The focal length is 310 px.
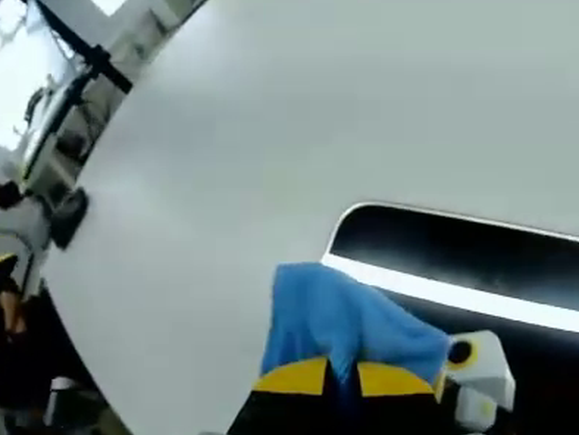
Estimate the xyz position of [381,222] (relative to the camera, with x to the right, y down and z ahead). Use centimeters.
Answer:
(4.5, 0.3, 14.9)

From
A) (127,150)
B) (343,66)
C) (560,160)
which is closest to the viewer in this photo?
(560,160)

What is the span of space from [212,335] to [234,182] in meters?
0.109

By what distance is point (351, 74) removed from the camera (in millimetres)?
216

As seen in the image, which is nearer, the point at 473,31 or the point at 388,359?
the point at 388,359

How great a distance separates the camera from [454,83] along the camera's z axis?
16.7cm

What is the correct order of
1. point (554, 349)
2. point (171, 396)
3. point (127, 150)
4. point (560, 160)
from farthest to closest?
point (127, 150) → point (171, 396) → point (560, 160) → point (554, 349)

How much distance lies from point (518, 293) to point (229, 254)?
16.5 cm

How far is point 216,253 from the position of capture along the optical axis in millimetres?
204

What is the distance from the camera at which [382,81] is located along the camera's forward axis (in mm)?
197

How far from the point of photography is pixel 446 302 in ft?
0.386

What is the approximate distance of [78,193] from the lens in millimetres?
387

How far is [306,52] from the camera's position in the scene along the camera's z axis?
0.260 metres

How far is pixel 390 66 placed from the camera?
20.0 cm

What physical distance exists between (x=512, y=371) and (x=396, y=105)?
6.52 inches

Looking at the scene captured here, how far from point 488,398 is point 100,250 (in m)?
0.365

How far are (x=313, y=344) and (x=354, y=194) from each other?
89 millimetres

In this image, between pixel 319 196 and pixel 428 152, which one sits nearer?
pixel 428 152

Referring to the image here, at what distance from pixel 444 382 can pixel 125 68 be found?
16.362 feet

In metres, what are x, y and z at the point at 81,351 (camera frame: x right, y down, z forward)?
(-0.228, 0.141, 0.256)

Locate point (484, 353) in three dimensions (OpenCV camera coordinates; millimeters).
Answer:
(77, 56, 99)

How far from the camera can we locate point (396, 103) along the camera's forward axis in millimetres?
183

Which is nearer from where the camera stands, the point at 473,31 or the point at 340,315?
the point at 340,315
